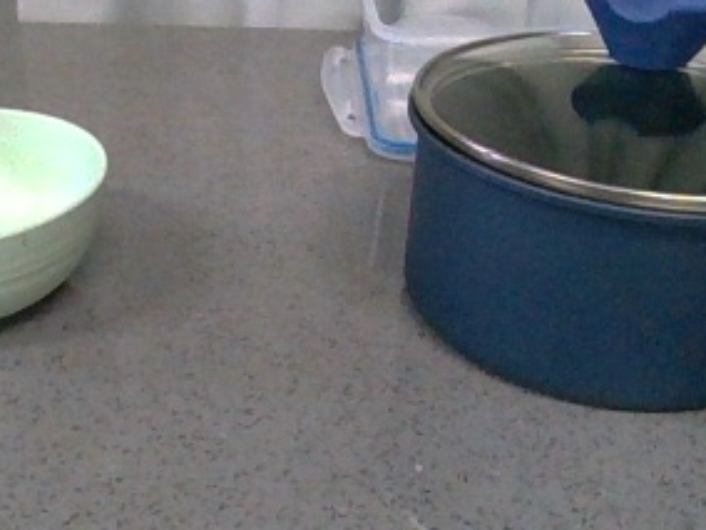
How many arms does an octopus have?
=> An octopus has eight arms.
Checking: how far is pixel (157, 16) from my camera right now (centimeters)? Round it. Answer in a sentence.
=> The depth is 77 cm.
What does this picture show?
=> It shows a few pieces of kitchenware on a speckled grey countertop.
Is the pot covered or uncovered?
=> Covered with a lid
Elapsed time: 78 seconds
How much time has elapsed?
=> 78 seconds have elapsed.
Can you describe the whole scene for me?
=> A blue pot with a glass lid sits on the right side of a speckled grey surface, with a clear plastic container behind it. Part of a light green bowl is visible at the left edge. Something blue reaches into the picture at the top right, just above the lid.
